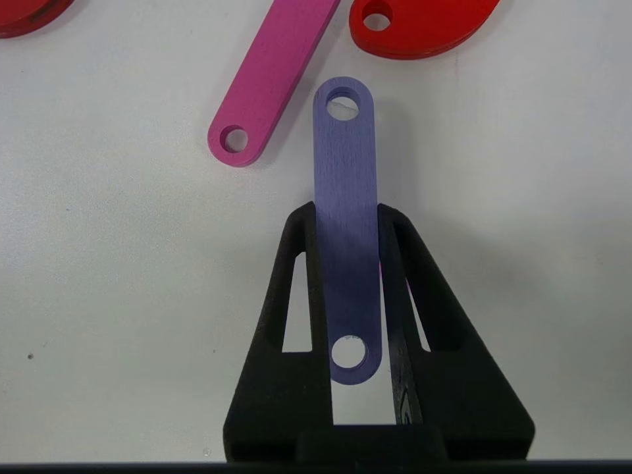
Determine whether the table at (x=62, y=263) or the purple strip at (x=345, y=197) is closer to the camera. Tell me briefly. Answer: the purple strip
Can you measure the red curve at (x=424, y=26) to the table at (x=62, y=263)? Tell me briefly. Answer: ~14.7 centimetres
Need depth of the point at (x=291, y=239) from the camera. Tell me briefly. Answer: Depth: 11.3 centimetres.
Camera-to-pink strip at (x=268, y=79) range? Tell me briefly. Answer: I'd estimate 13.8 centimetres.
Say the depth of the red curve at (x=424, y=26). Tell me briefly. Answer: About 14.0 centimetres from the camera.
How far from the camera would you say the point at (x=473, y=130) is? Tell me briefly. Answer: 14.7 centimetres, roughly.
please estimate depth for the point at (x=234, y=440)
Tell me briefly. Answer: 6.6 centimetres or so.
